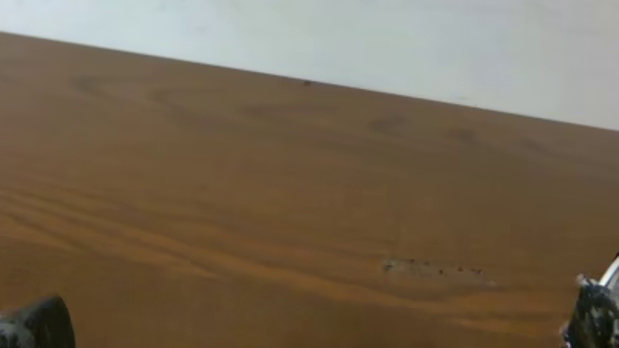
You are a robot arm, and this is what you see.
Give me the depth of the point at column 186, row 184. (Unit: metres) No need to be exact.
It's 0.41 metres away.

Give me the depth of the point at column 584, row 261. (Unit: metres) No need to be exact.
It's 0.38 metres away.

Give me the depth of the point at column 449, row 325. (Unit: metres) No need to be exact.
It's 0.32 metres away.

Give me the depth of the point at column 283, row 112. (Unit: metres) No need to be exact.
It's 0.53 metres away.

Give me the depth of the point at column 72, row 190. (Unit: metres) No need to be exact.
It's 0.38 metres away.

